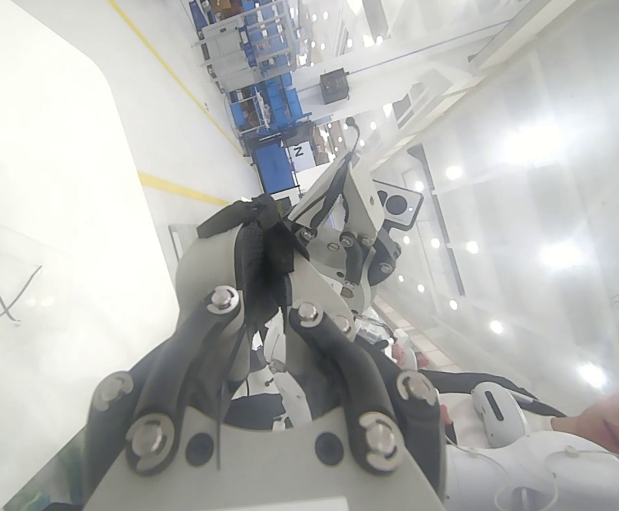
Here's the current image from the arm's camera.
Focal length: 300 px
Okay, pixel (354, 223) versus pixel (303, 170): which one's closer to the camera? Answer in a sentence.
In this photo, of pixel (354, 223) and pixel (303, 170), the one closer to the camera is pixel (354, 223).
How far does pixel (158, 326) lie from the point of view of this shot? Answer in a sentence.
The camera is separated from pixel (158, 326) by 56.1 cm.
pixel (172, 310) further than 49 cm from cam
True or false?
True.
